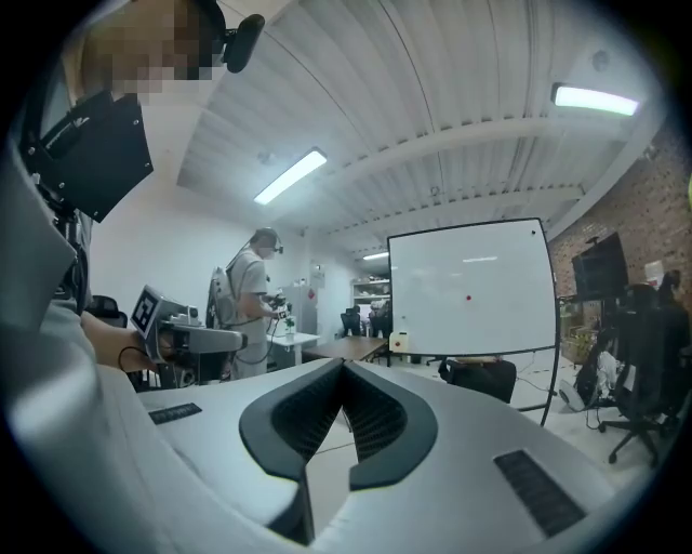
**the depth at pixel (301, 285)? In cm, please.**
305.0cm

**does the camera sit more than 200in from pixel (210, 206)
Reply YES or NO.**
NO

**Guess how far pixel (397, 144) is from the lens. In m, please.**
1.729m

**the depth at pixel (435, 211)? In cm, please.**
305.0cm

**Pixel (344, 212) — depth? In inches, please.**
136.9in

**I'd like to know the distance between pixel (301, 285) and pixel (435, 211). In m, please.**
3.126m

